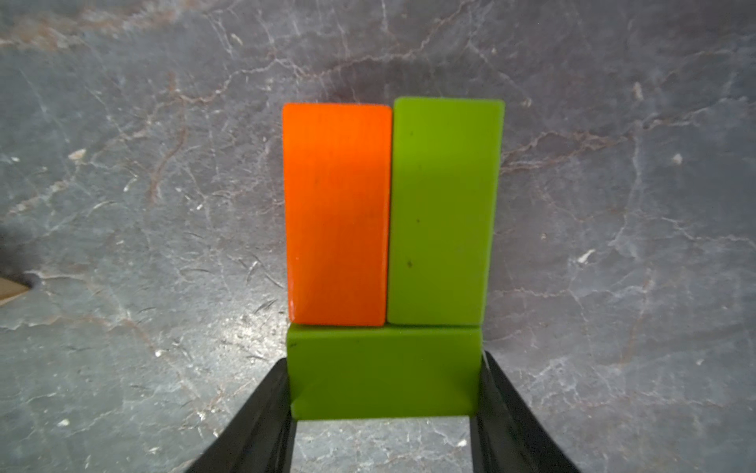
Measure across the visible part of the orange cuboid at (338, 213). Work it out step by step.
Real size: about 3.0 cm
Opposite edges: (285, 213), (389, 214)
Size in pixels = sqrt((389 - 285)^2 + (214 - 213)^2) = 104 px
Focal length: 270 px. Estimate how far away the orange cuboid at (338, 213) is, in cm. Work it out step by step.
Depth = focal length * real size / size in pixels = 270 * 3.0 / 104 = 7.8 cm
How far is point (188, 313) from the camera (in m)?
0.113
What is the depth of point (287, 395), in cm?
8.6
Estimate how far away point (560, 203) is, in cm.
10.7
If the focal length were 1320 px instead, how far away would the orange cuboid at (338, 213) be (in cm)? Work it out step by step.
Depth = focal length * real size / size in pixels = 1320 * 3.0 / 104 = 38.1 cm
